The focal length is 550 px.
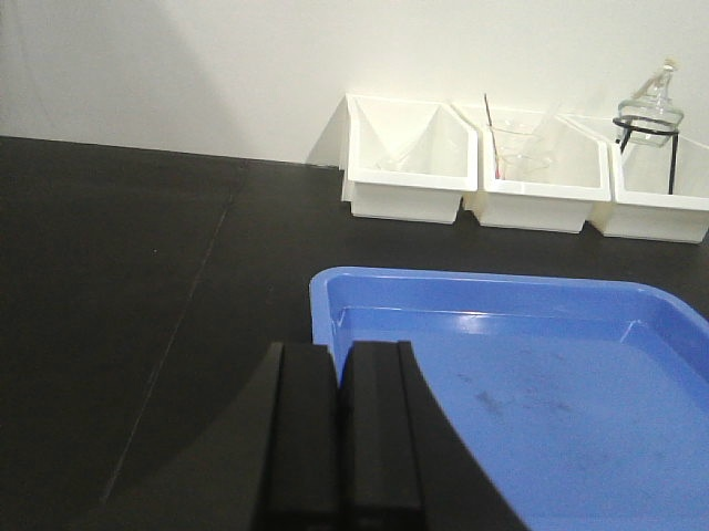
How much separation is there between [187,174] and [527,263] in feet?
1.538

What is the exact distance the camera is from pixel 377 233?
643mm

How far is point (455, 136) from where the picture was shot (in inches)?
27.53

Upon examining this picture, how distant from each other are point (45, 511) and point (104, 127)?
2.143ft

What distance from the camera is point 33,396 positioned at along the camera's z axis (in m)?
0.359

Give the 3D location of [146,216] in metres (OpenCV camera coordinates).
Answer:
(-0.228, -0.033, 0.627)

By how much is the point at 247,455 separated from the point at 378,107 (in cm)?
79.3

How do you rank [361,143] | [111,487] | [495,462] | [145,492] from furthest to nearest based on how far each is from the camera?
[361,143]
[495,462]
[111,487]
[145,492]

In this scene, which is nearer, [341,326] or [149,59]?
[341,326]

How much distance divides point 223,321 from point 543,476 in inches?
10.47

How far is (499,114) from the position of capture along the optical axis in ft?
2.769

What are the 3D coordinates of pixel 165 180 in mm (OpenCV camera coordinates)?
(-241, -86, 733)

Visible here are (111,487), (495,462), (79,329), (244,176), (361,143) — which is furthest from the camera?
(244,176)

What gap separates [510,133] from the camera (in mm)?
839

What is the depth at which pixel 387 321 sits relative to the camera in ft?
1.554

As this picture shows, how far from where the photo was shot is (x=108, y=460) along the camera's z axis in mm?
319

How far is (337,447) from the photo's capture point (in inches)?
3.34

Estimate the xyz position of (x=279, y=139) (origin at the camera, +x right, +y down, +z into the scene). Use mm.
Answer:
(-101, -163, 845)

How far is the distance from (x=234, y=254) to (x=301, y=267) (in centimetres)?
7.3

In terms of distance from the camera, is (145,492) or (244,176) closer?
(145,492)

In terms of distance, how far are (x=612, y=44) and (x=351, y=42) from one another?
389 mm

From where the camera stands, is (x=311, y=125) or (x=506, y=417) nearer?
(x=506, y=417)

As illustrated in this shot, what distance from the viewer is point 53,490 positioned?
298mm
